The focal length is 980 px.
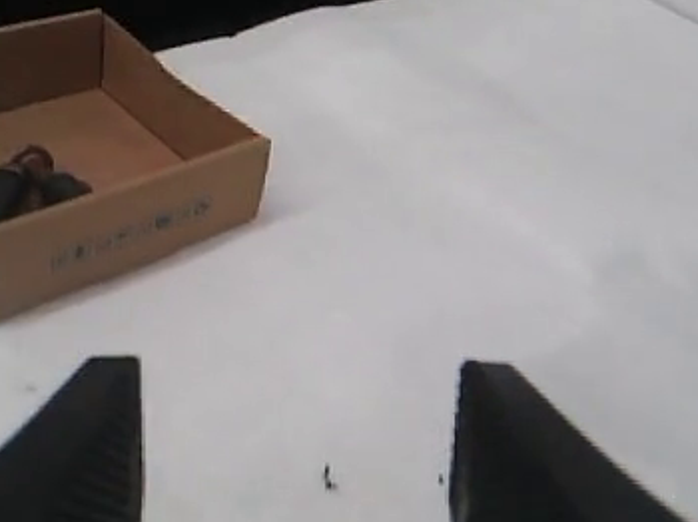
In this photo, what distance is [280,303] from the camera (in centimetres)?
44.1

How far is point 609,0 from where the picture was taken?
2.620 feet

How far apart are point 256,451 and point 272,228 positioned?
136 millimetres

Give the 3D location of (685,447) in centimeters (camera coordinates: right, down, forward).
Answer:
(13.7, 7.5, 42.5)

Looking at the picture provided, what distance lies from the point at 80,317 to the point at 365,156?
202 mm

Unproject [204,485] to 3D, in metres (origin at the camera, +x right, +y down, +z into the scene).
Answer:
(-0.052, 0.080, 0.360)

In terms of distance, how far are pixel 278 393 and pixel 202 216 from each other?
96mm

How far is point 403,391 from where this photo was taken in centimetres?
41.6

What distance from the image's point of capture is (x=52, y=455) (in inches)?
3.58

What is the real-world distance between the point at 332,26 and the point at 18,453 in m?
0.604

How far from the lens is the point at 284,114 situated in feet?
1.857

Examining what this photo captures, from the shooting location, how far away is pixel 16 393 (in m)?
0.372

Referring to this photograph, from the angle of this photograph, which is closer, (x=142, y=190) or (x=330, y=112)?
(x=142, y=190)

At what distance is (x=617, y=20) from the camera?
2.521 ft

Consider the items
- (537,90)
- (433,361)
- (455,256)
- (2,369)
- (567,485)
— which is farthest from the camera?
(537,90)

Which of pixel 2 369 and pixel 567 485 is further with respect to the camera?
pixel 2 369

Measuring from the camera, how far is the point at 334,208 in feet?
1.653

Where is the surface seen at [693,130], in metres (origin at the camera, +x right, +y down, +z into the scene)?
(0.222, -0.085, 0.649)

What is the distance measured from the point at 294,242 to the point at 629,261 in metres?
0.175

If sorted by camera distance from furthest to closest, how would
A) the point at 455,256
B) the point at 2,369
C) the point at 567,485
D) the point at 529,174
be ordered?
the point at 529,174
the point at 455,256
the point at 2,369
the point at 567,485

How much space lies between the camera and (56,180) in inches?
17.85

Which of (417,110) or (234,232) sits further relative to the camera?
(417,110)

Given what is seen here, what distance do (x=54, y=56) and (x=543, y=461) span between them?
0.472 metres
